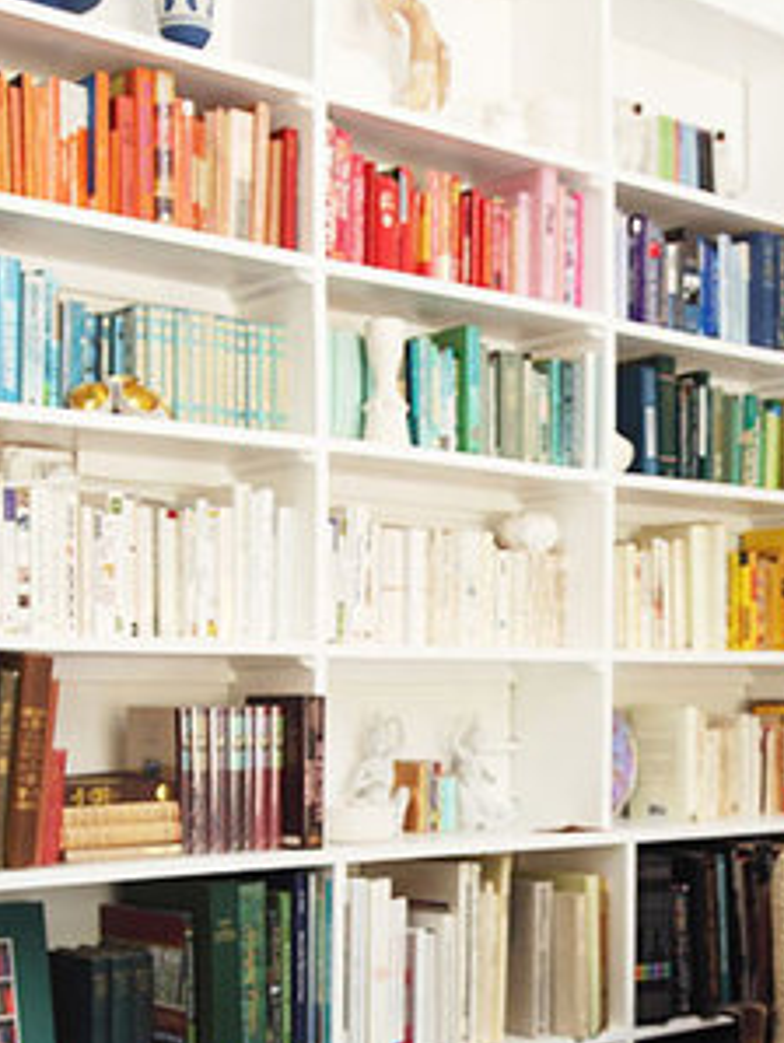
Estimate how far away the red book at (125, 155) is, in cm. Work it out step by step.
Edge pixels: (122, 92), (127, 217)
Physical size ≈ 21.3 cm
Size in the image = √((127 − 122)² + (217 − 92)²) = 125 px
Focal length ≈ 1850 px
Distance = focal length × physical size ÷ size in the image = 1850 × 21.3 ÷ 125 = 315.2 cm
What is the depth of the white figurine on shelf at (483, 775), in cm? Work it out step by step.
Edge pixels: (480, 717), (486, 833)
Physical size ≈ 23.9 cm
Size in the image = √((486 − 480)² + (833 − 717)²) = 116 px
Distance = focal length × physical size ÷ size in the image = 1850 × 23.9 ÷ 116 = 381.2 cm
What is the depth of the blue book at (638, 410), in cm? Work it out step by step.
Edge pixels: (639, 358), (639, 473)
Physical size ≈ 25.4 cm
Size in the image = 473 − 358 = 115 px
Distance = focal length × physical size ÷ size in the image = 1850 × 25.4 ÷ 115 = 408.6 cm
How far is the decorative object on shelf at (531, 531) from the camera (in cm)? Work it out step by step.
Edge pixels: (494, 530), (560, 533)
Physical size ≈ 13.8 cm
Size in the image = √((560 − 494)² + (533 − 530)²) = 66 px
Distance = focal length × physical size ÷ size in the image = 1850 × 13.8 ÷ 66 = 386.8 cm
